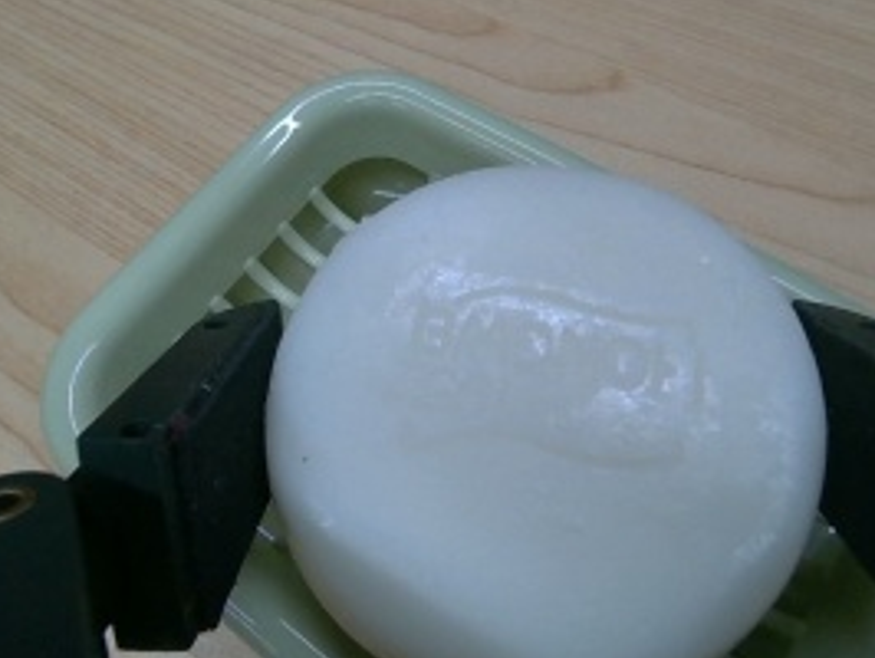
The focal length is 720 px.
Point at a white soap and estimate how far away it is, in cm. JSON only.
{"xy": [544, 422], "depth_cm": 7.1}
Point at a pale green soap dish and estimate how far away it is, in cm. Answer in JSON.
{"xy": [373, 133], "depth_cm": 12.7}
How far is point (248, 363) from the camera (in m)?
0.081
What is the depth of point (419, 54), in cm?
17.0
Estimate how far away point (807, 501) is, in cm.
7.1
